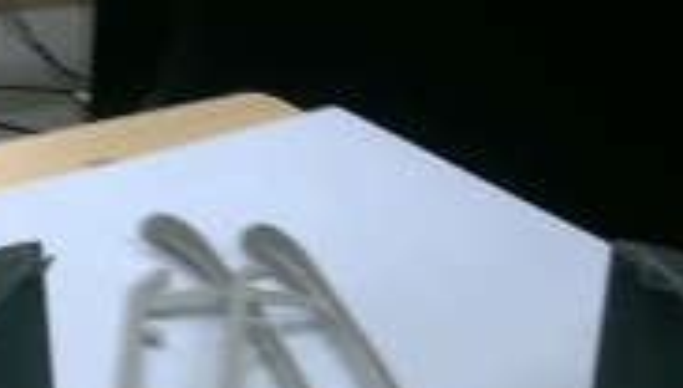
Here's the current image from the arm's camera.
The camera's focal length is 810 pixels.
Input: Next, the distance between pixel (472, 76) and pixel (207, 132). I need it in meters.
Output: 0.614 meters or so.
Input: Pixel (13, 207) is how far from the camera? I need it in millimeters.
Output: The camera is 490 millimeters from pixel (13, 207).
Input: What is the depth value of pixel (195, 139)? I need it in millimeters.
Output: Estimated at 680 millimeters.
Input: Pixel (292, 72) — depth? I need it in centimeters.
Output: I'd estimate 145.1 centimeters.
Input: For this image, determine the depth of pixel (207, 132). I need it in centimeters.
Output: 70.1 centimeters, roughly.
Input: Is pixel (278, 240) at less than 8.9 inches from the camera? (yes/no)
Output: no
